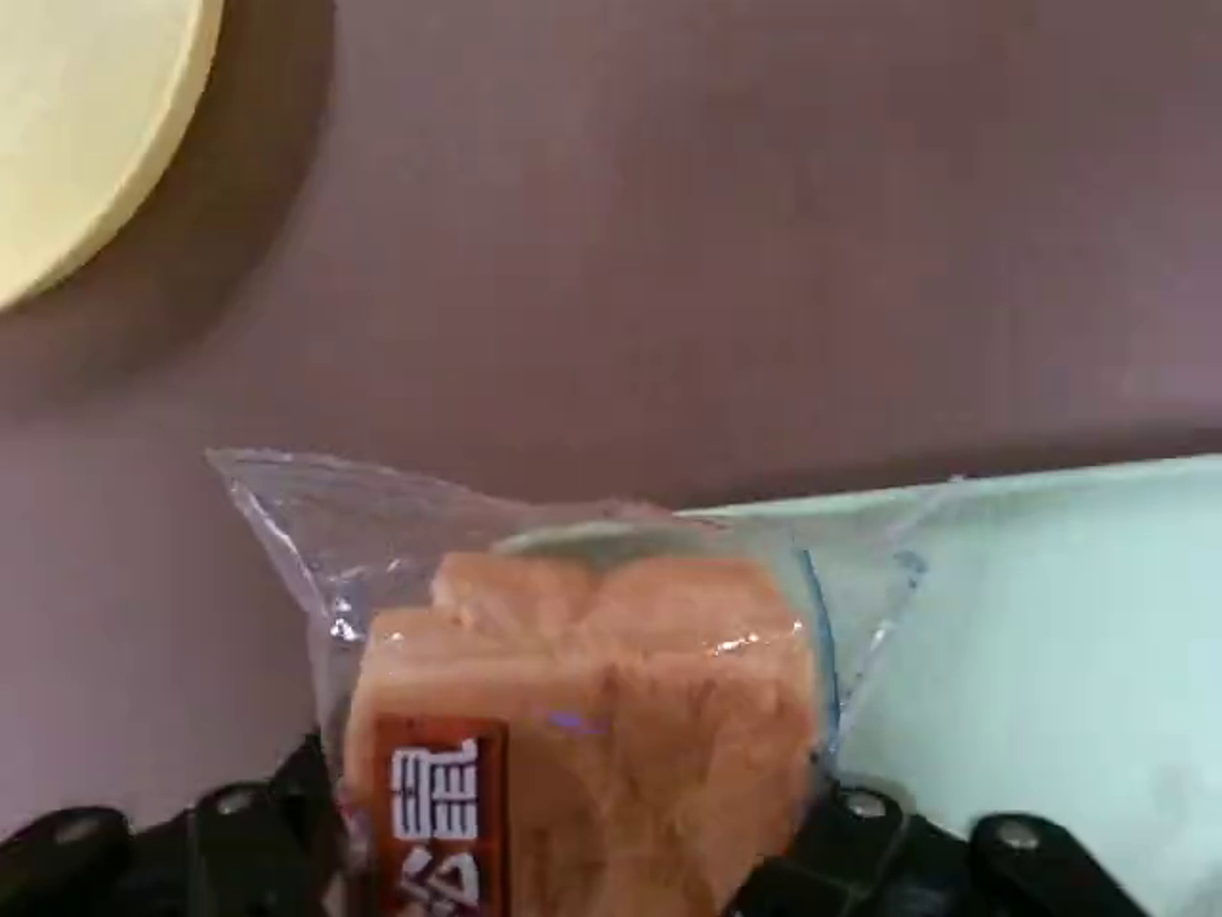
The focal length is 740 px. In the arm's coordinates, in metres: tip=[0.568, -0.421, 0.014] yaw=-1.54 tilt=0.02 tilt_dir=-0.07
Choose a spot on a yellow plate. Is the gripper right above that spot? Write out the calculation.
Yellow plate: pixel (104, 77)
Where the gripper would land: (575, 709)
Gap right in the image: about -0.098 m
Gap up in the image: about 0.131 m
Image right, in the arm's axes = (cos(yaw), sin(yaw)) = (cos(-1.54), sin(-1.54)) = (0.031, -1.000)
Image up, in the arm's axes = (-sin(yaw), cos(yaw)) = (1.000, 0.031)
Move = gap right * image right + gap up * image up = -0.098 * (0.031, -1.000) + 0.131 * (1.000, 0.031) = (0.128, 0.102) m
Target = tip + move = (0.568, -0.421) + (0.128, 0.102) = (0.696, -0.319) m
Length of the move = sqrt(0.128^2 + 0.102^2) = 0.164 m
Lined up (within 0.02 m)? 0.164 >= 0.02, so no
